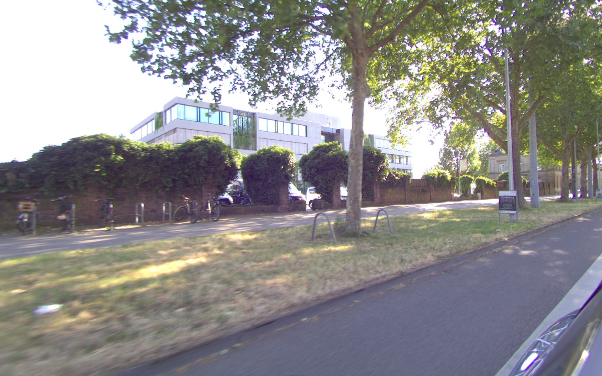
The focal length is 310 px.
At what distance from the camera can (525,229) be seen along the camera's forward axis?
963cm

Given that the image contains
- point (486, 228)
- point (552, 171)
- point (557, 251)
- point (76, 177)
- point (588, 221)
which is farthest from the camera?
point (552, 171)

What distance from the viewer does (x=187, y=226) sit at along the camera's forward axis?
1147 centimetres

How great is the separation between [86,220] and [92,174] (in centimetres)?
174

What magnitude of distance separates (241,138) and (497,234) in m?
50.8

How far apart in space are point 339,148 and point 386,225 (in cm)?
6539

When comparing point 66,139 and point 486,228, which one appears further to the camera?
point 66,139

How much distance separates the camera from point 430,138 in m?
26.8

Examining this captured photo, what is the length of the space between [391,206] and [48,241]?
60.1ft

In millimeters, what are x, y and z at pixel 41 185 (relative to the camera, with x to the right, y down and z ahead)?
(-9414, 42, 11473)

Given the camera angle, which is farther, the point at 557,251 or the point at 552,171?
the point at 552,171

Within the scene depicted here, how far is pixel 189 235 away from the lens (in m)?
8.81

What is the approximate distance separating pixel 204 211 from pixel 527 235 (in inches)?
478

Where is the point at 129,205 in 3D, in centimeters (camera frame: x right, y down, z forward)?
(-713, 85, 1327)

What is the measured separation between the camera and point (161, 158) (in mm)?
13590

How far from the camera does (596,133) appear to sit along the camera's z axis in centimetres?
3577

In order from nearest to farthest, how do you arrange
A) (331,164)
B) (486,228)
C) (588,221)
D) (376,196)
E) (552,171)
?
(486,228), (588,221), (331,164), (376,196), (552,171)

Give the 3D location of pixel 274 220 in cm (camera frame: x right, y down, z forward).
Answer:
(-98, 148, 1341)

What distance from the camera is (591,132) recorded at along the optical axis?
3483 centimetres

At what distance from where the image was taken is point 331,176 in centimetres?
2124

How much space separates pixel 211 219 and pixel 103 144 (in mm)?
5090

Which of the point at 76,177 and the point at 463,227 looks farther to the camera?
the point at 76,177

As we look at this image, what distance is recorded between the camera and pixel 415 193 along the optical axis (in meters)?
28.6
